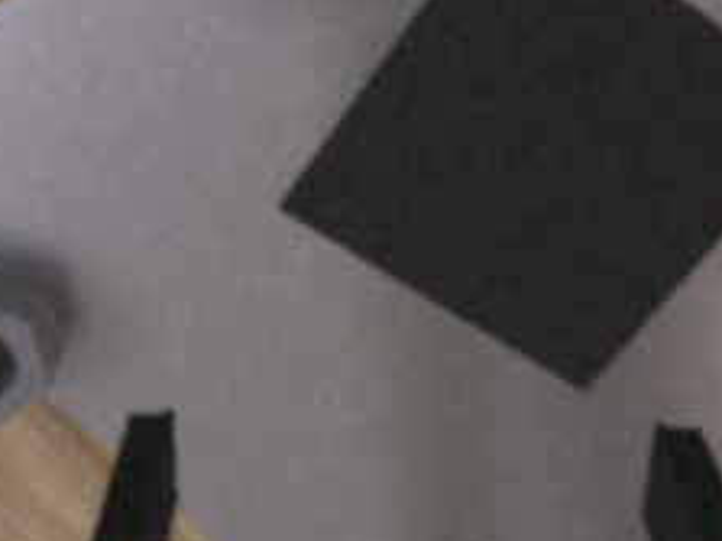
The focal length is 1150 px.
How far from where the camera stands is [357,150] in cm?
26.1

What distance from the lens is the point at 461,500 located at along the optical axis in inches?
12.26

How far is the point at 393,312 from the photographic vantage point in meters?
0.284

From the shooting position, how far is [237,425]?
29.9 centimetres

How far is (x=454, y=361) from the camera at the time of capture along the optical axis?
29.1cm

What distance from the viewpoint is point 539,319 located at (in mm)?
283

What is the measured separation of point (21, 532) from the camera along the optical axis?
31.5cm

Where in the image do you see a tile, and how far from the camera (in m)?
(552, 144), 0.261 m
